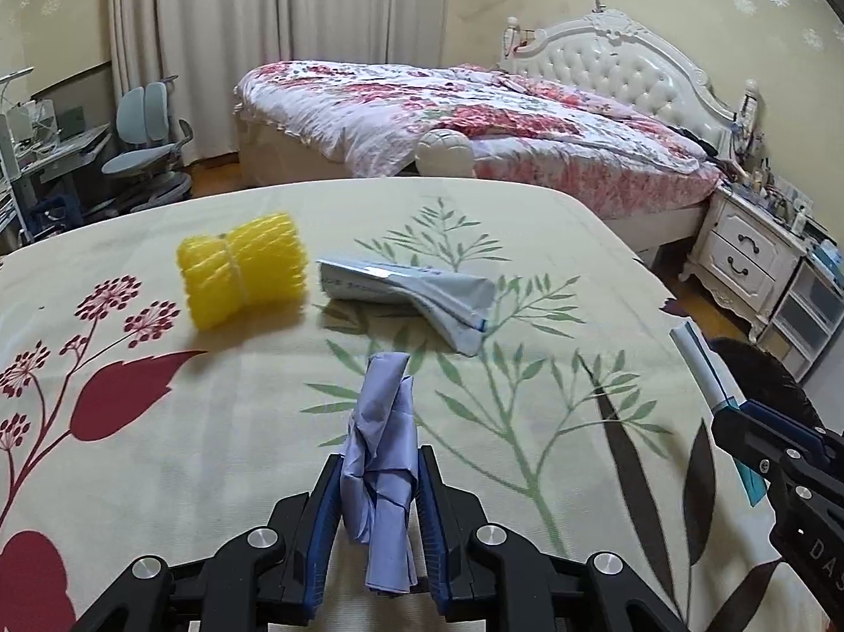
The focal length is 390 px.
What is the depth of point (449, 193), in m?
0.334
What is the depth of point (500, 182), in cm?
36.9
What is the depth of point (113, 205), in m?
1.816
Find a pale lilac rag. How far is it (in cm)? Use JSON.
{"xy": [382, 450], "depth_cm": 10.8}
